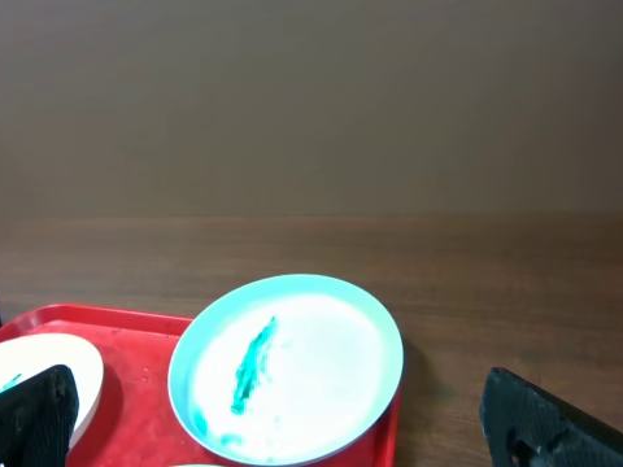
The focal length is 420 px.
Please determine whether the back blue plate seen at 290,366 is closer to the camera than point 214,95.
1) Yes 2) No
1
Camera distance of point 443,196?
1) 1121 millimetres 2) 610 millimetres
2
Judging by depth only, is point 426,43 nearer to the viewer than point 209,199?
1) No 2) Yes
2
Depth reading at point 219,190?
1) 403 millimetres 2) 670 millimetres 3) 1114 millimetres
2
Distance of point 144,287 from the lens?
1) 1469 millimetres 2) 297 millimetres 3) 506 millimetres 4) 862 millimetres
3
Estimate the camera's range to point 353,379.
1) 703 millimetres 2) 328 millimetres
2
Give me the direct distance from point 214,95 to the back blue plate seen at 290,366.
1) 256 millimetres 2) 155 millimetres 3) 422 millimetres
3
